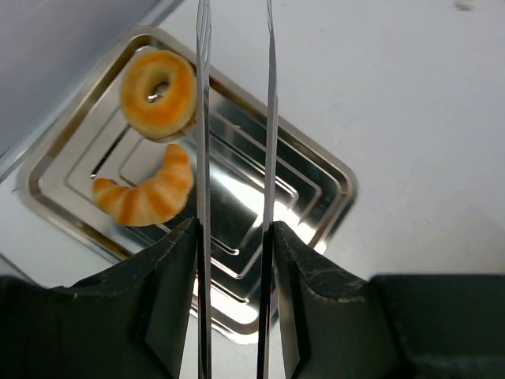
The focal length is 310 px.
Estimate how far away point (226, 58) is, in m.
0.390
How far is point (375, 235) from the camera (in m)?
0.408
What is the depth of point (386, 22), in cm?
41.5
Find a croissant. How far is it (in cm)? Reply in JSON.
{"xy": [146, 193], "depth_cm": 33.4}
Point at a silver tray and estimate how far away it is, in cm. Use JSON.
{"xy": [316, 169], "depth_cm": 39.8}
